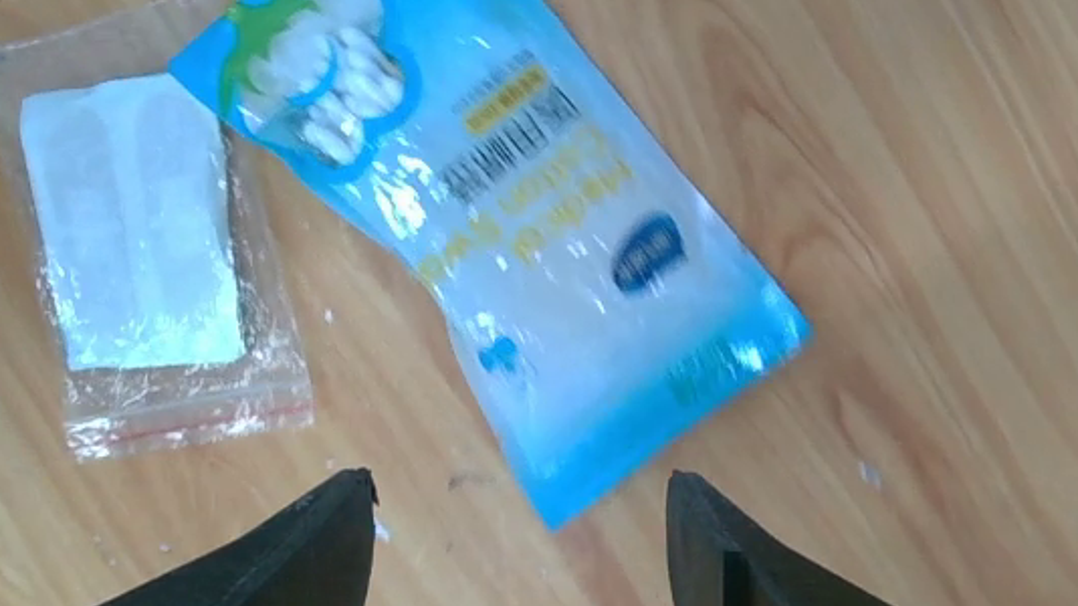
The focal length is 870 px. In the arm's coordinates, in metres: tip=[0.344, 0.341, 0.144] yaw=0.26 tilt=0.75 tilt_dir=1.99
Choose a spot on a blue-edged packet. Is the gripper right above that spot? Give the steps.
Blue-edged packet: at (396, 65)
Going straight down, the gripper lands at: (583, 400)
Error right in the picture: about -0.050 m
Error up in the picture: about 0.091 m
Picture right, in the arm's axes = (cos(yaw), sin(yaw)) = (cos(0.26), sin(0.26)) = (0.966, 0.257)
Picture up, in the arm's axes = (-sin(yaw), cos(yaw)) = (-0.257, 0.966)
Move = error right * picture right + error up * picture up = -0.050 * (0.966, 0.257) + 0.091 * (-0.257, 0.966) = (-0.072, 0.075) m
Goal = tip + move = (0.344, 0.341) + (-0.072, 0.075) = (0.272, 0.416) m
Distance to move = sqrt((-0.072)^2 + 0.075^2) = 0.104 m
Lined up (within 0.02 m)? 0.104 >= 0.02, so no
